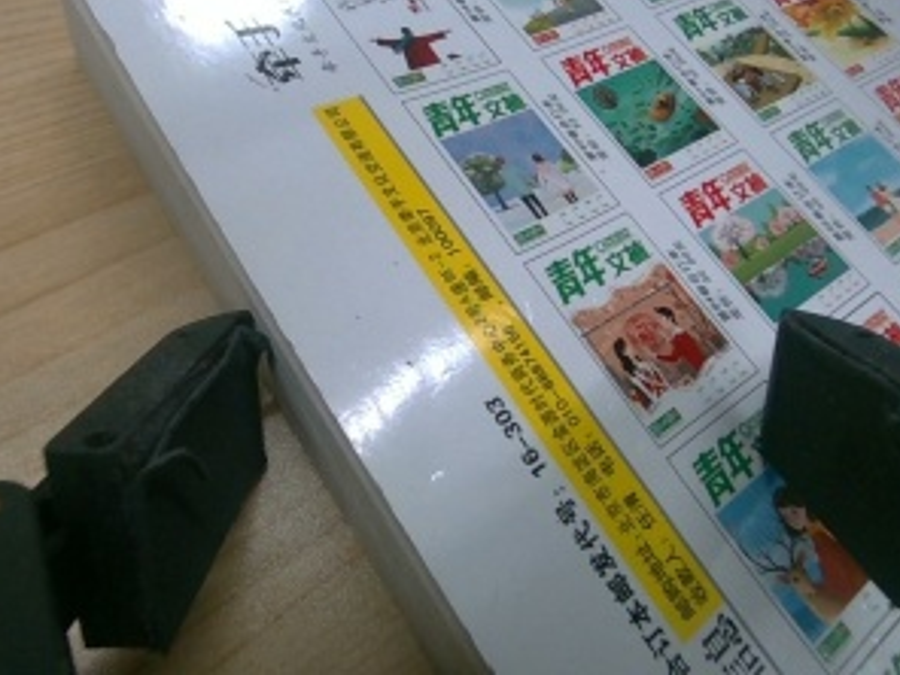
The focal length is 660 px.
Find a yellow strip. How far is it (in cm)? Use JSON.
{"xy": [627, 512], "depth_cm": 8.9}
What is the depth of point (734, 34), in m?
0.15
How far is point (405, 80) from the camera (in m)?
0.12
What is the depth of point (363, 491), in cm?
8.8
